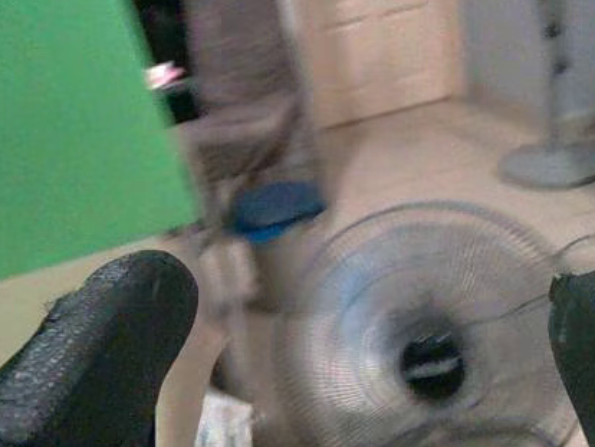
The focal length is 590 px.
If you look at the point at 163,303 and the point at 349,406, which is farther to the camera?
the point at 349,406

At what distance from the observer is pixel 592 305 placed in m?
0.084

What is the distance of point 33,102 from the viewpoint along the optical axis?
471 mm

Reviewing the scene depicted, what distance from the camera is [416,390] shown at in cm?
81.4

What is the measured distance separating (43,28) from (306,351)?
22.60 inches

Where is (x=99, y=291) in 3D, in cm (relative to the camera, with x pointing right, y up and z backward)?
(-2.6, -0.9, -7.8)

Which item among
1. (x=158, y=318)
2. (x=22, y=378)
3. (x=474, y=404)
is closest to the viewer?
(x=22, y=378)

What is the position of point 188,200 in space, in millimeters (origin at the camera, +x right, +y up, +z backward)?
(-96, 20, -530)

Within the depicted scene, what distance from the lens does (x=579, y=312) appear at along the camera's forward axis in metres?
0.088

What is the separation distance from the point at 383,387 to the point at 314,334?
0.409ft

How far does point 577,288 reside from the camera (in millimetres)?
89

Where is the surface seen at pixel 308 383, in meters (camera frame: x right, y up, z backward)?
(0.016, -0.240, -0.881)

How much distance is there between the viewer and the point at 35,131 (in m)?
0.480

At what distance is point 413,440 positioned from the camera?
1030mm

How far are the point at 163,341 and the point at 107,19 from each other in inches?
16.57

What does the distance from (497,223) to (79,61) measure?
57.1cm

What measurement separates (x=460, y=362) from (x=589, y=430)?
0.757m

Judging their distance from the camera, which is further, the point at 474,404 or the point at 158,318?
the point at 474,404

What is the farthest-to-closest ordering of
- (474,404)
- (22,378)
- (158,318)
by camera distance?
1. (474,404)
2. (158,318)
3. (22,378)

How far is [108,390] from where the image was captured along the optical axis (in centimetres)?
7.0

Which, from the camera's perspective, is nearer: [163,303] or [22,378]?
[22,378]

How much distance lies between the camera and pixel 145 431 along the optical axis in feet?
0.276
